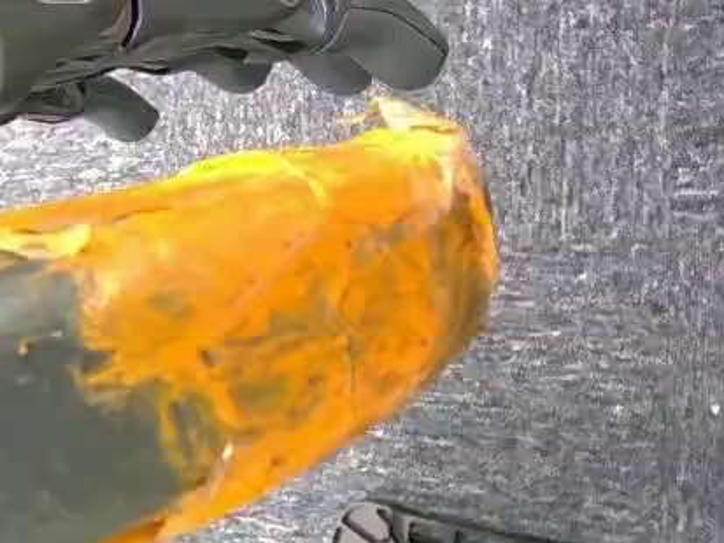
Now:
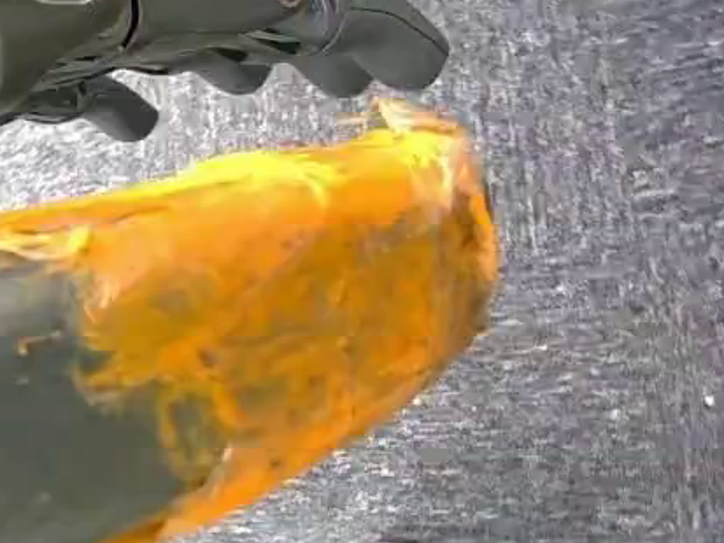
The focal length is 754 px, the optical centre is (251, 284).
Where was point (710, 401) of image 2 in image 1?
[716, 410]
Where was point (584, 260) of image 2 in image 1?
[612, 251]
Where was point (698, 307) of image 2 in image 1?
[720, 315]
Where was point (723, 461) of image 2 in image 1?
[718, 470]
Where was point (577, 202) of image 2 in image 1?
[614, 191]
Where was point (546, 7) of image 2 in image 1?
out of view
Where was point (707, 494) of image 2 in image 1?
[696, 500]
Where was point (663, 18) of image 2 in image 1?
out of view
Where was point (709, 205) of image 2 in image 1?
out of view
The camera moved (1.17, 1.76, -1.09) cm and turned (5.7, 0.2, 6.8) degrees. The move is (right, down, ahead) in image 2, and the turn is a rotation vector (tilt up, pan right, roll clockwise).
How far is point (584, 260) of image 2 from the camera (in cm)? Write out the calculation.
Same point in image 1: (612, 251)
Lens distortion: small
With the camera's turn undone = (612, 251) rotated by (-5.7, -0.2, -6.8) degrees = (606, 284)
Shift in y = 284 − 260 = 24 px
Pixels from centre = 284 − 284 = 0 px
Depth = (focal length × move down − pixels from centre × move ahead) ÷ shift = (754 × 1.76 − 0 × (-1.09)) ÷ 24 = (1327.04 − 0) ÷ 24 = 1327.04 ÷ 24 = 55.3 cm
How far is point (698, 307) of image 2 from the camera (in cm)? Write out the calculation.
Same point in image 1: (720, 315)
Lens distortion: small
With the camera's turn undone = (720, 315) rotated by (-5.7, -0.2, -6.8) degrees = (724, 334)
Shift in y = 334 − 307 = 27 px
Pixels from centre = 334 − 284 = 50 px
Depth = (focal length × move down − pixels from centre × move ahead) ÷ shift = (754 × 1.76 − 50 × (-1.09)) ÷ 27 = (1327.04 − (-54.5)) ÷ 27 = 1381.54 ÷ 27 = 51.2 cm
